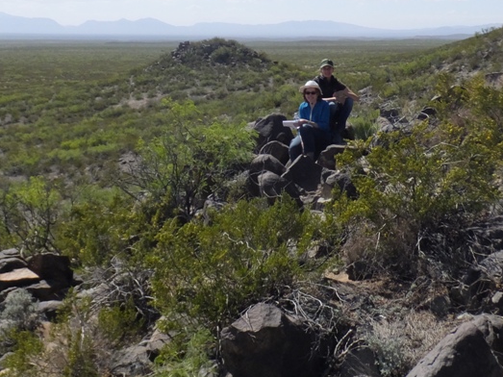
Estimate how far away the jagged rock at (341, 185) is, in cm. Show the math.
Endpoints: (322, 194), (357, 194)
Real size ≈ 38.1 cm
Apparent size = 357 − 322 = 35 px
Focal length ≈ 580 px
Distance from the camera = focal length × real size ÷ apparent size = 580 × 38.1 ÷ 35 = 631.4 cm
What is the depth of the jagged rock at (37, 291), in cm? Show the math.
Endpoints: (23, 287), (54, 294)
Real size ≈ 32.8 cm
Apparent size = √((54 − 23)² + (294 − 287)²) = 32 px
Distance from the camera = focal length × real size ÷ apparent size = 580 × 32.8 ÷ 32 = 594.5 cm
